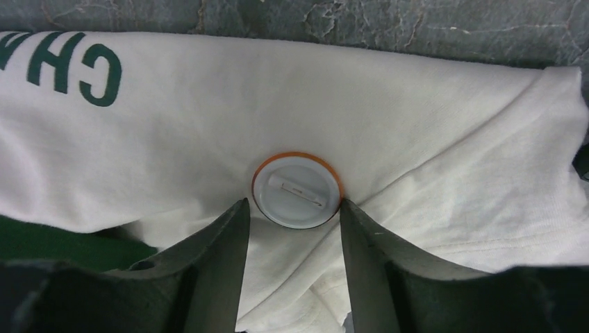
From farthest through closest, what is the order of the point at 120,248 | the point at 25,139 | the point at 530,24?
the point at 120,248
the point at 25,139
the point at 530,24

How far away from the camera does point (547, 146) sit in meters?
0.11

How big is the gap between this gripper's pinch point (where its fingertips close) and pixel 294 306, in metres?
0.06

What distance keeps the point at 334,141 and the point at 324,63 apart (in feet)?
0.10

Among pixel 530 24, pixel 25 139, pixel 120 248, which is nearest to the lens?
pixel 530 24

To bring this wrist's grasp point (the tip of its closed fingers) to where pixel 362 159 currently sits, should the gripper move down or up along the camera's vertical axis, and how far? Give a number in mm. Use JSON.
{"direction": "up", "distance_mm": 22}

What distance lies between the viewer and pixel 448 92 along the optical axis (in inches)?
4.20

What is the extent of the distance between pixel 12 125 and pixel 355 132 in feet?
0.45

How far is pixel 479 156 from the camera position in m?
0.12

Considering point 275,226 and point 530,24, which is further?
point 275,226

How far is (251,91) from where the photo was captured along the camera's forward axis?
0.385 ft

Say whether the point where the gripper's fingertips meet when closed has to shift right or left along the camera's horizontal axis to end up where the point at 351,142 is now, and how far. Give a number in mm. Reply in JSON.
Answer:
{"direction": "right", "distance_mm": 23}

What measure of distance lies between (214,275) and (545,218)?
130 millimetres

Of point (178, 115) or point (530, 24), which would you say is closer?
point (530, 24)

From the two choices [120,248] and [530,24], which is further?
[120,248]

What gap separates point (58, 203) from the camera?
0.13 meters

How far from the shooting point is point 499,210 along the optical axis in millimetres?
123

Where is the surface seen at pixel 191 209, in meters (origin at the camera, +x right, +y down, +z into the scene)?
(-0.049, 0.019, 0.138)

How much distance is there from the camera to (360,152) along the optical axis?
0.399ft

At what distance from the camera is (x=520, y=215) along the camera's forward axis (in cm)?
12.2

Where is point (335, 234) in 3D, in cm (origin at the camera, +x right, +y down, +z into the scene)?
(1.7, 3.1, 13.9)

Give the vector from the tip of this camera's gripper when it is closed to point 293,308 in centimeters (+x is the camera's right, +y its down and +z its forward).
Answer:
(-0.1, 5.6, 0.8)

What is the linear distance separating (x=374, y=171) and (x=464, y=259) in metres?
0.06

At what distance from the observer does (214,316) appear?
8.1 centimetres

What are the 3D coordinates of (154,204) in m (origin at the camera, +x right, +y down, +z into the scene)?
(-0.065, 0.017, 0.135)

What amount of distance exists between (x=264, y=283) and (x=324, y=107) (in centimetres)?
9.2

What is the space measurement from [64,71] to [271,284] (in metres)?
0.13
